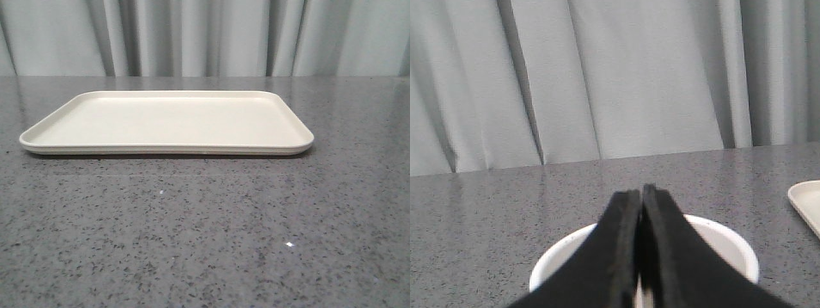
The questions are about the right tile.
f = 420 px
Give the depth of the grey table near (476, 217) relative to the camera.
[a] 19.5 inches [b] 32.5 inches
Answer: [a] 19.5 inches
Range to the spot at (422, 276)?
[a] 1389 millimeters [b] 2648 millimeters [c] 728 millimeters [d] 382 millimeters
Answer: [d] 382 millimeters
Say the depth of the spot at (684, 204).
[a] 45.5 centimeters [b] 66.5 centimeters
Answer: [a] 45.5 centimeters
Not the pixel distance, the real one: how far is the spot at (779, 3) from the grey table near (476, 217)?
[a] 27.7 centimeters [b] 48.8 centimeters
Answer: [b] 48.8 centimeters
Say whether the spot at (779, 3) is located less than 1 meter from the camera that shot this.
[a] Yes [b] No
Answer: [a] Yes
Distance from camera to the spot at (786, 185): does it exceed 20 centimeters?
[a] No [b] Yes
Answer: [b] Yes
